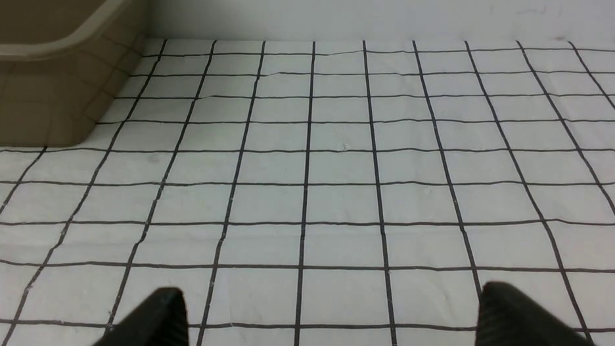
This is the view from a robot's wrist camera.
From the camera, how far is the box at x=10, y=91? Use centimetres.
41 centimetres.
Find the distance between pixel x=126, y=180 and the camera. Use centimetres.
41 centimetres.
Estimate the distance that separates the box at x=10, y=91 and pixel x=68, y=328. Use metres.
0.19 metres.
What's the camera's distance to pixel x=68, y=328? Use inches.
12 inches.
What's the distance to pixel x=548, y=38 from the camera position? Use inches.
22 inches.
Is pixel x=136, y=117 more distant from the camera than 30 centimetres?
Yes.
